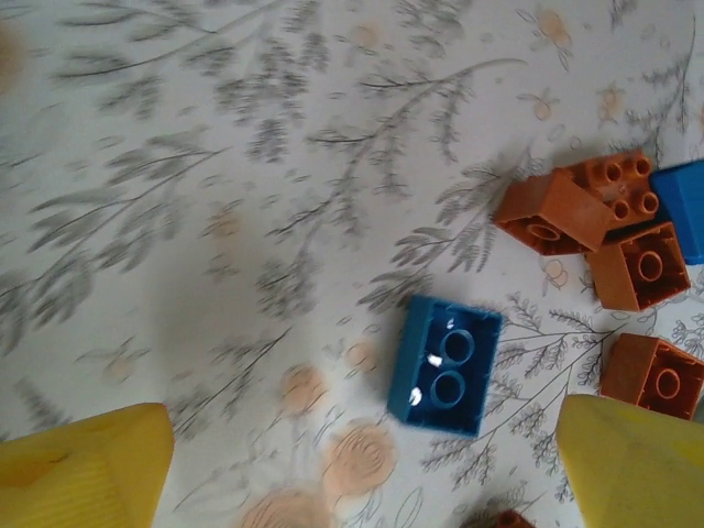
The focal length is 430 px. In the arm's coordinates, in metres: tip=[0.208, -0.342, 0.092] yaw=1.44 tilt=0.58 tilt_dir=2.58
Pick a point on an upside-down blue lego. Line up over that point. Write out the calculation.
Upside-down blue lego: at (446, 365)
Going straight down, the gripper lands at: (310, 366)
Gap right in the image: about 0.049 m
Gap up in the image: about 0.000 m
Image right, in the arm's axes = (cos(yaw), sin(yaw)) = (cos(1.44), sin(1.44)) = (0.130, 0.991)
Image up, in the arm's axes = (-sin(yaw), cos(yaw)) = (-0.991, 0.130)
Move = gap right * image right + gap up * image up = 0.049 * (0.130, 0.991) + 0.000 * (-0.991, 0.130) = (0.006, 0.049) m
Target = tip + move = (0.208, -0.342) + (0.006, 0.049) = (0.214, -0.293) m
Length of the move = sqrt(0.006^2 + 0.049^2) = 0.049 m
Lined up already (within 0.02 m)? 0.049 >= 0.02, so no
